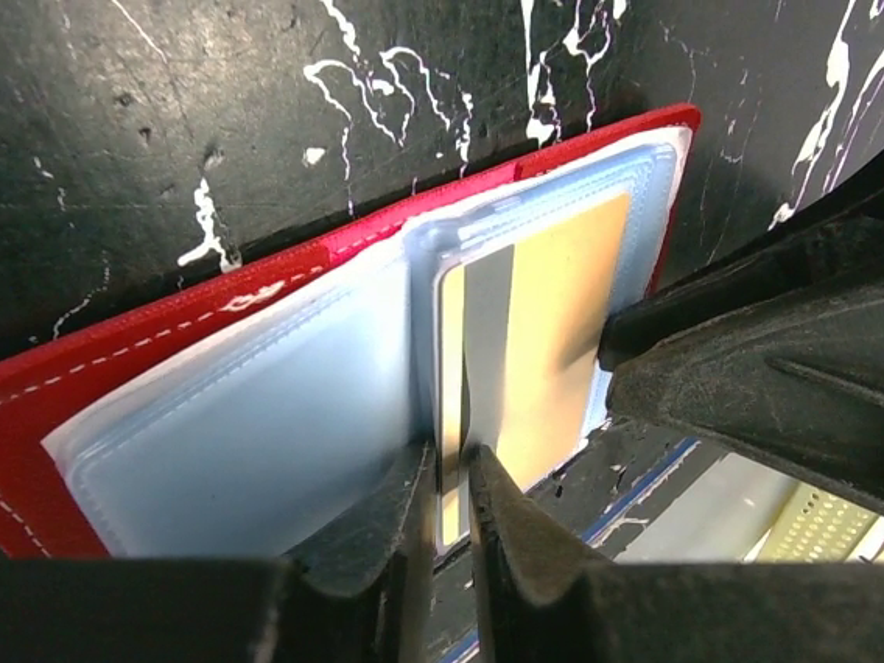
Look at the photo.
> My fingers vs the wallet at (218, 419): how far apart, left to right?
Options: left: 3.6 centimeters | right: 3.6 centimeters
left: 3.6 centimeters
